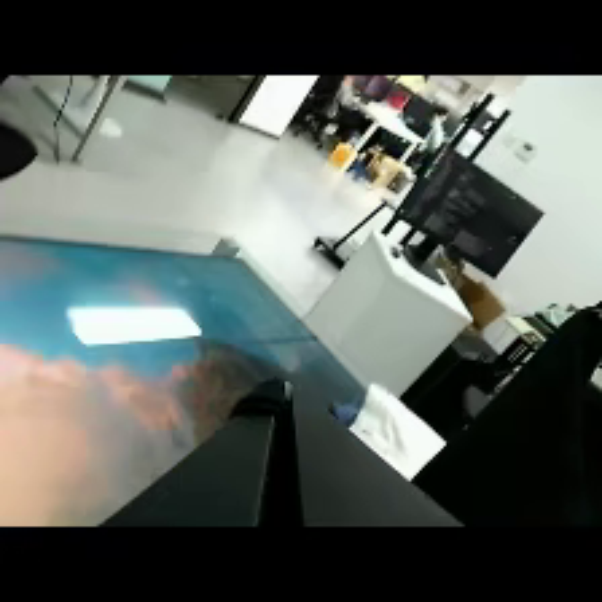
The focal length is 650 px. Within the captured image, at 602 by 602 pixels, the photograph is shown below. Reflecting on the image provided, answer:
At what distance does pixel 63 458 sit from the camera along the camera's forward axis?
2.324 feet

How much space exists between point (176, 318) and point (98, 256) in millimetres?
171

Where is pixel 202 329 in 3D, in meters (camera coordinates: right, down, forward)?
(-0.133, 0.030, 1.103)

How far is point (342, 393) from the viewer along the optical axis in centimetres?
121.6

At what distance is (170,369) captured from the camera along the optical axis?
955 millimetres

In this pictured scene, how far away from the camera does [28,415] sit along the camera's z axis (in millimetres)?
729

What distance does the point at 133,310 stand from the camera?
40.27 inches

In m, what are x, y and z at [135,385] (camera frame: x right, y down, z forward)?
(-0.197, 0.101, 0.880)

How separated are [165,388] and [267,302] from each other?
18.23 inches

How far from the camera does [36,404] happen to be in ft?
2.454

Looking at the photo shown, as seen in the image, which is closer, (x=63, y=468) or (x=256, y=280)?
(x=63, y=468)

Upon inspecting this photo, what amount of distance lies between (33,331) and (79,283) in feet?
0.543

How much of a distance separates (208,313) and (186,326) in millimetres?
85

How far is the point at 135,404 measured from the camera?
33.38 inches

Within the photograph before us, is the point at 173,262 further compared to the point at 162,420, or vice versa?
the point at 173,262

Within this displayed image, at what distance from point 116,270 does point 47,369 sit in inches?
12.63

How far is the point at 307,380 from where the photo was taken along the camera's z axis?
3.845ft

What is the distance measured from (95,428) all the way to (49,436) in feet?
0.203

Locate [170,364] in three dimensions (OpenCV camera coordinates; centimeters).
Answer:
(-16.4, 7.9, 96.5)

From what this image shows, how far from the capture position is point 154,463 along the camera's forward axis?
0.780 metres

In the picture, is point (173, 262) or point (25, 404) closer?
point (25, 404)
